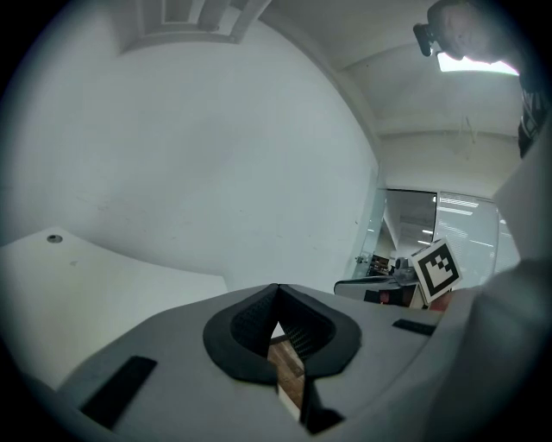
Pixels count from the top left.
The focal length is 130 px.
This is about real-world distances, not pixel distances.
Point (382, 183) and point (181, 256) sit about 102.9 in from each other.
The vector from point (185, 206) to point (287, 274) has a length of 29.6 in.
Along the camera's viewing axis, point (220, 260) is 23.7 in out.
Point (181, 256) appears at a camera distance of 19.5 in.
In terms of distance to the camera, between point (382, 183) and point (185, 206) the larger belongs to point (382, 183).
Point (335, 161) and point (189, 128) differ in depth, and the closer of them is point (189, 128).
